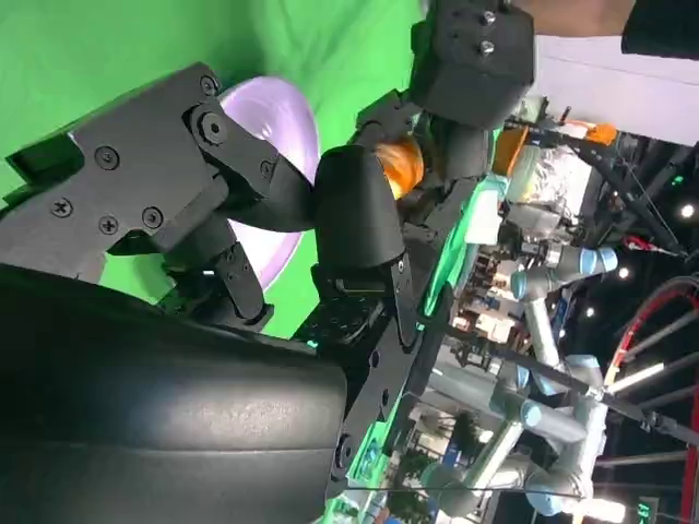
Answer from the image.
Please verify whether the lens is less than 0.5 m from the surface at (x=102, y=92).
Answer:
Yes.
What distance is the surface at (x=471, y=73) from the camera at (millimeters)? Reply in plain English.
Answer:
Along the camera's viewing axis, the surface at (x=471, y=73) is 204 mm out.
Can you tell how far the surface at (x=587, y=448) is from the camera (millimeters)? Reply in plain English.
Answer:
From the lens, the surface at (x=587, y=448) is about 1025 mm away.
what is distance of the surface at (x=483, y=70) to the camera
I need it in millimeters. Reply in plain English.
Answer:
The z-distance from the camera to the surface at (x=483, y=70) is 203 mm.
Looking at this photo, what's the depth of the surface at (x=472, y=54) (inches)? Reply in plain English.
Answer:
Looking through the camera, the surface at (x=472, y=54) is about 8.0 in away.
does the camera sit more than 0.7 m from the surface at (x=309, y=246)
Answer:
No.
